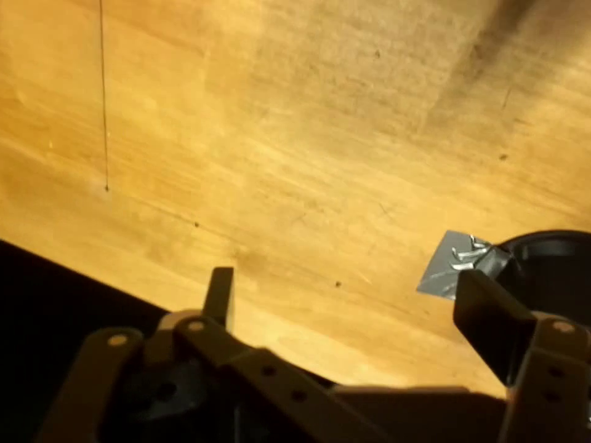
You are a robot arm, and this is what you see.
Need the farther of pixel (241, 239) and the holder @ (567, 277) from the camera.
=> Pixel (241, 239).
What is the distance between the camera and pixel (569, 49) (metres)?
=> 0.236 m.
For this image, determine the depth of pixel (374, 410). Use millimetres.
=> 90 mm.
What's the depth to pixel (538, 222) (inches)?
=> 12.0 in.
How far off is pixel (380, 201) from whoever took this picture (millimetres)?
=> 324 mm.
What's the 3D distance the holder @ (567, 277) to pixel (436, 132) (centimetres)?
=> 12.3 cm.
